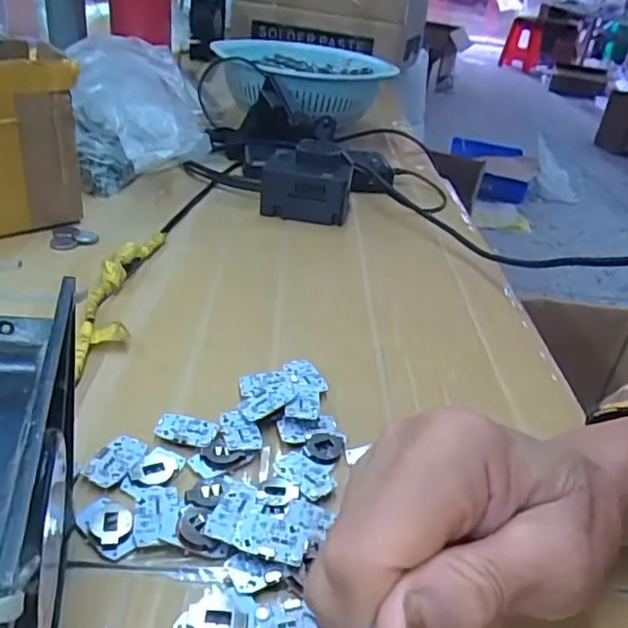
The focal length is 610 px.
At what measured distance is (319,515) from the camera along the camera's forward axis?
0.264 meters

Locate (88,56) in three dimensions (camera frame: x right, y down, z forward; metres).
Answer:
(-0.189, -0.215, 0.509)

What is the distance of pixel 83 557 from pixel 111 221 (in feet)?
1.095

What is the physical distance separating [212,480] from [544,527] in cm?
15.3

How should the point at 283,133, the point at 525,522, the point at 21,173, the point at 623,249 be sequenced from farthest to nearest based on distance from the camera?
the point at 623,249 → the point at 283,133 → the point at 21,173 → the point at 525,522

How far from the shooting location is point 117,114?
21.91 inches

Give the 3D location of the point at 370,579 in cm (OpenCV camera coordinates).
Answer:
(1.4, 6.7, 15.3)

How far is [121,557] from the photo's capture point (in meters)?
0.244

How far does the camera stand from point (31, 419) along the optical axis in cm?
14.0

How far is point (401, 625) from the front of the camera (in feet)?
0.464

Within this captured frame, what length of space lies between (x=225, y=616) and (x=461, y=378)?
0.670ft

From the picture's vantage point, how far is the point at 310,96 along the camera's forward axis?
2.273 feet

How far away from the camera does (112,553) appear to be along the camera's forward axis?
24.3 cm

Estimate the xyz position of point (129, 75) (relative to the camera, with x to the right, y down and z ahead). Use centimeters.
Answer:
(-16.4, -21.2, 54.2)

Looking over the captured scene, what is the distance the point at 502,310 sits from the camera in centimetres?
46.0

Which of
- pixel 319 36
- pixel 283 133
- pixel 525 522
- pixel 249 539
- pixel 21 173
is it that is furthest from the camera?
pixel 319 36

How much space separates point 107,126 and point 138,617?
0.466 metres

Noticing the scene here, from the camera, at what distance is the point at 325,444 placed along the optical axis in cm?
30.3

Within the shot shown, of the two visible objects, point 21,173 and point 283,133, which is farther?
point 283,133

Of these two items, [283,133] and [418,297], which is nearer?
[418,297]

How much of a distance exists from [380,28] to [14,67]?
0.874 meters

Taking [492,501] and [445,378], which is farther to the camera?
[445,378]

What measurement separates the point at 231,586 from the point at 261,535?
22 mm
